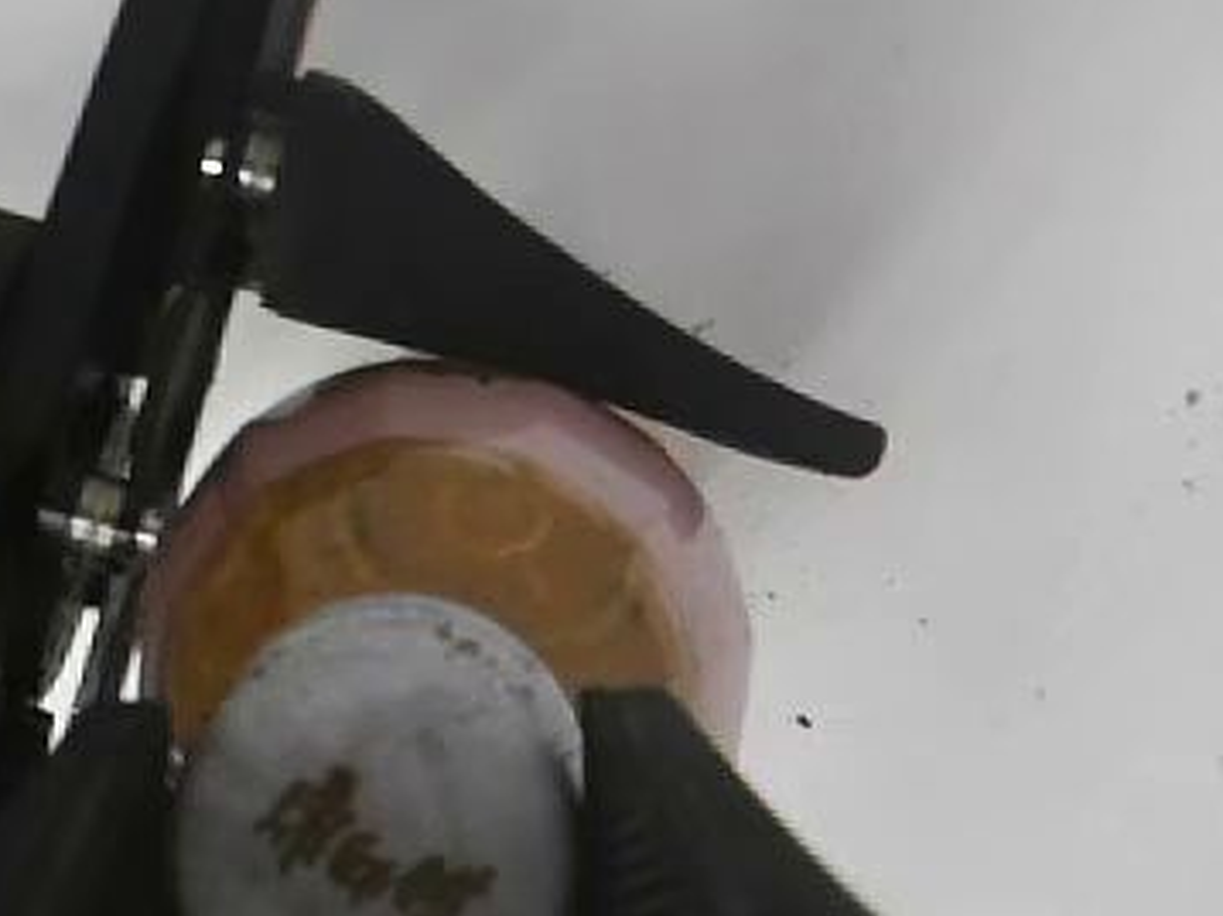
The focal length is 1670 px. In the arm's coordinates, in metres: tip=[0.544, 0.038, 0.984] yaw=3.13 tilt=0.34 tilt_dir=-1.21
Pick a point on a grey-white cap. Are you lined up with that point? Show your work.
Grey-white cap: pixel (380, 818)
Where the gripper would land: (381, 825)
Offset right in the image ≈ 0.001 m
Offset up in the image ≈ 0.004 m
Image right, in the arm's axes = (cos(yaw), sin(yaw)) = (cos(3.13), sin(3.13)) = (-1.000, 0.012)
Image up, in the arm's axes = (-sin(yaw), cos(yaw)) = (-0.012, -1.000)
Move = offset right · image right + offset up · image up = 0.001 · (-1.000, 0.012) + 0.004 · (-0.012, -1.000) = (-0.001, -0.004) m
New position = tip + move = (0.544, 0.038) + (-0.001, -0.004) = (0.543, 0.034) m
Distance to move = √((-0.001)² + (-0.004)²) = 0.004 m
Lined up (within 0.02 m)? 0.004 < 0.02, so yes
